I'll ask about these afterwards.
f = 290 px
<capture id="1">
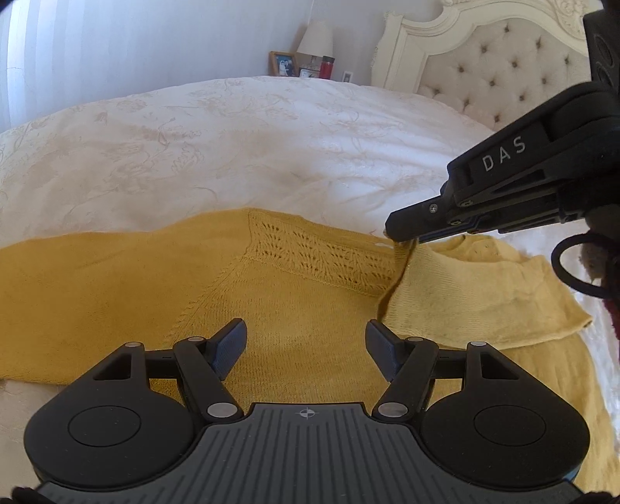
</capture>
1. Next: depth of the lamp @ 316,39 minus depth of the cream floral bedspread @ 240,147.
35.3 inches
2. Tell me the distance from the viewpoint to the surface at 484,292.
9.4 inches
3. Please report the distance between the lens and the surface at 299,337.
6.9 inches
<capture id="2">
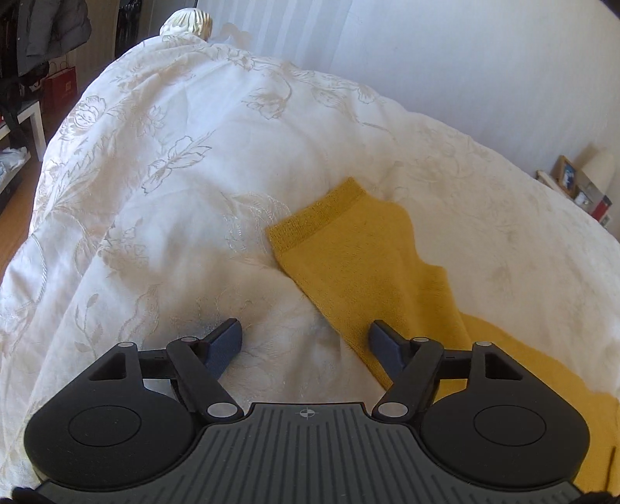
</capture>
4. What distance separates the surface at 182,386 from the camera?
2.8 inches
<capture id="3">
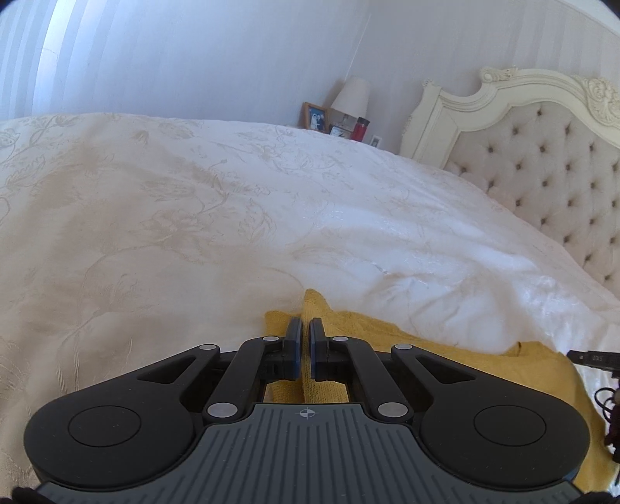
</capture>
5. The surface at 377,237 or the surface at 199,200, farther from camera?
the surface at 377,237
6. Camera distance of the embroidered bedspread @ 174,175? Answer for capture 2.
6.6 inches
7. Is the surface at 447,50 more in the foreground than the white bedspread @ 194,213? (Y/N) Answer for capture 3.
N
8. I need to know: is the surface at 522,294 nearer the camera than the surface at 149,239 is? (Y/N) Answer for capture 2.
N
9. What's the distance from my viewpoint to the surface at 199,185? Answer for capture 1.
11.0 inches
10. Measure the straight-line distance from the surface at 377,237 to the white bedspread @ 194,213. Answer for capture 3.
8.4 inches
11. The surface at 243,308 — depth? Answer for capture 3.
7.4 inches
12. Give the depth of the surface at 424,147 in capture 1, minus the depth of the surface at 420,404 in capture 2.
18.1 inches
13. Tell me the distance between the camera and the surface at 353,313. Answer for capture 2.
6.1 inches
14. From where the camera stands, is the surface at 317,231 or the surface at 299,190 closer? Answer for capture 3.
the surface at 317,231
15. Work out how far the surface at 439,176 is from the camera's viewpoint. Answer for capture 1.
16.7 inches
